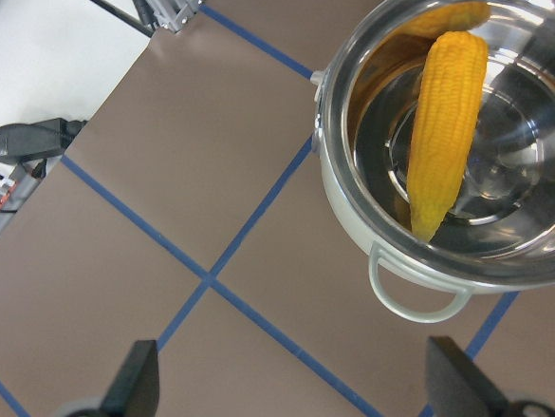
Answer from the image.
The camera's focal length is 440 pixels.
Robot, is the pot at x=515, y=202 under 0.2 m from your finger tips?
No
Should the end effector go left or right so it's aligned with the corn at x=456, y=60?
right
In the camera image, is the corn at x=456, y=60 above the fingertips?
Yes
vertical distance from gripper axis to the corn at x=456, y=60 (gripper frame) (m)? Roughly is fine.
0.14 up
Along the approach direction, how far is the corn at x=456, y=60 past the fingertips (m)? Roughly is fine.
0.21
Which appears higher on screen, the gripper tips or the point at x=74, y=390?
The gripper tips
